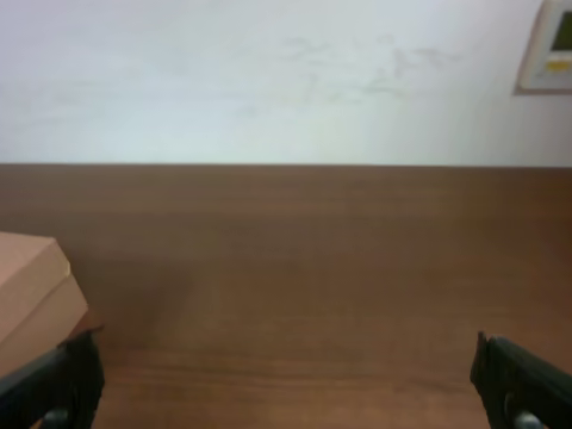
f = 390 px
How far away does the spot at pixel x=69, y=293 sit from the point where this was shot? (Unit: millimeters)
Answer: 390 mm
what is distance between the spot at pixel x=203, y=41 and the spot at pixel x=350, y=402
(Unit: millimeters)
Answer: 518 mm
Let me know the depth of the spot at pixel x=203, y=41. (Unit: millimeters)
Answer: 575 mm
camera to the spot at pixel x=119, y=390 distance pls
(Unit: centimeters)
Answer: 34.4 cm
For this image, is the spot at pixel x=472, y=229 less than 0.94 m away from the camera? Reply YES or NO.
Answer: YES
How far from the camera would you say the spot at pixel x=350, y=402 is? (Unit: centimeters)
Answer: 33.2 cm
